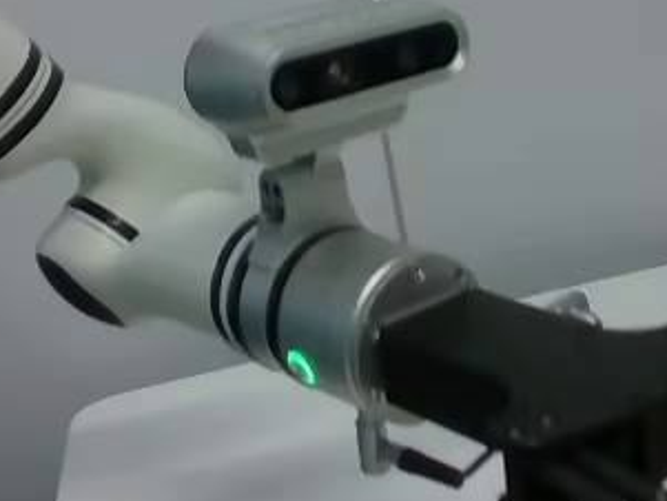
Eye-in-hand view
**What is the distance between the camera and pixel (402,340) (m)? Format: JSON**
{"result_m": 0.446}

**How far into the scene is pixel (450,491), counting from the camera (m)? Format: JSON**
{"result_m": 0.663}

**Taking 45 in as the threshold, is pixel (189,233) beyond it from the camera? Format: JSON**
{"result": false}

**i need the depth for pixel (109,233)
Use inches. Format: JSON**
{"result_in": 22.8}

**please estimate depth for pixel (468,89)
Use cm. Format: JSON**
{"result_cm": 87.5}

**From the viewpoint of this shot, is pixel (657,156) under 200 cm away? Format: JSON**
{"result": true}

